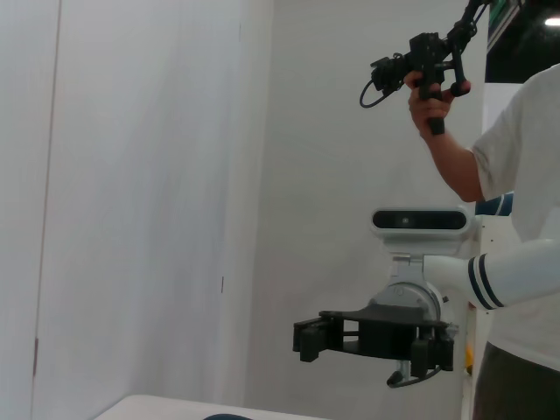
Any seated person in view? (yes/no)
No.
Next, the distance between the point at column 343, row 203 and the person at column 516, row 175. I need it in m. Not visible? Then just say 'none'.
Around 0.58 metres.
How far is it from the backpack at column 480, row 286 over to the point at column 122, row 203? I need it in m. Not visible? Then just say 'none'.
none
